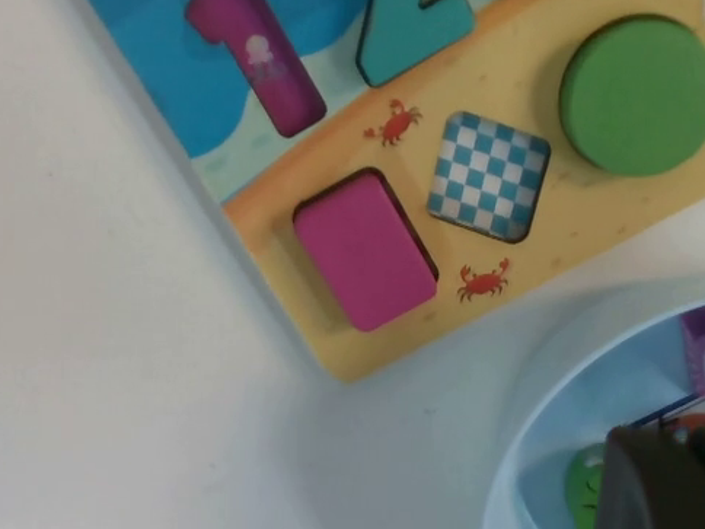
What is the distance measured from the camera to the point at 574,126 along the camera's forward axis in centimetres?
19.5

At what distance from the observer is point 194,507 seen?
0.758 ft

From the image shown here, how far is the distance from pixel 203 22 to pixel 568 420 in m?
0.128

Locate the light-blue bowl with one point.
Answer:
(530, 429)

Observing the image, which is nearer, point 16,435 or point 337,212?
point 337,212

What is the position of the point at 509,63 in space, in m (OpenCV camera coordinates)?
(0.034, -0.044, 0.198)

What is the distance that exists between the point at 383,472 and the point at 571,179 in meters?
0.088

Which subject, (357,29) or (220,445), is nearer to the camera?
(357,29)

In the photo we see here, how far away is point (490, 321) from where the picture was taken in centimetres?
21.7

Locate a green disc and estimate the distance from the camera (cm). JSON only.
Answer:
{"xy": [641, 91], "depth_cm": 19.3}

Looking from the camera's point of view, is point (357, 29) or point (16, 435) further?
point (16, 435)

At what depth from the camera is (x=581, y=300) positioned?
8.51 inches

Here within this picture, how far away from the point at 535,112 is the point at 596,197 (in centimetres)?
2.4

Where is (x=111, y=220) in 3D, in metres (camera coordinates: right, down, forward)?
(-0.058, -0.010, 0.212)

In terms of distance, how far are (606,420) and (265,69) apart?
4.66 inches

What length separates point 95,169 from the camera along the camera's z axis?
210 millimetres

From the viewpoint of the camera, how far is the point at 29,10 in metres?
0.202

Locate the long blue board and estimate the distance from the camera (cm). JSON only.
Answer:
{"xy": [516, 110], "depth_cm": 20.0}

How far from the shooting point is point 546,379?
0.189 m

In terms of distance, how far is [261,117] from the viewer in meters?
0.200
